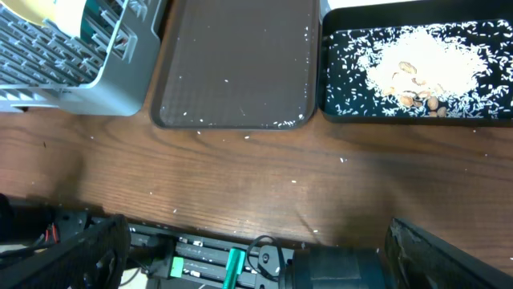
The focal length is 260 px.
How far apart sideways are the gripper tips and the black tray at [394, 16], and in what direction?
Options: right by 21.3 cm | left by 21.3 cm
right by 21.3 cm
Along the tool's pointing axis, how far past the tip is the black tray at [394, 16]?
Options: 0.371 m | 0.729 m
0.371 m
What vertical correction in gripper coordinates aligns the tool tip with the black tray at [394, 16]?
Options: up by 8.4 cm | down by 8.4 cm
up by 8.4 cm
